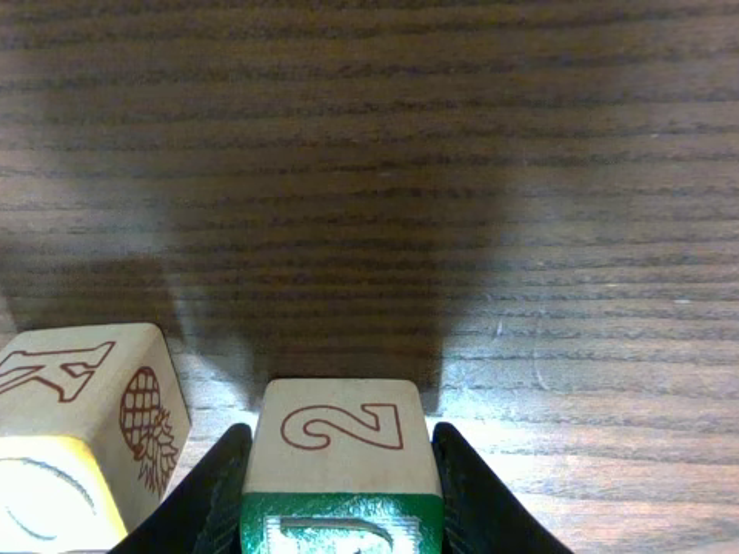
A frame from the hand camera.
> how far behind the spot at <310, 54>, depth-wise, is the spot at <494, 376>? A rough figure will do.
Approx. 3 centimeters
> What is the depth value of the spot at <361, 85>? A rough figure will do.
Approx. 8 centimeters
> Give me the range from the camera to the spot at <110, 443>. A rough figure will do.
Approx. 7 centimeters
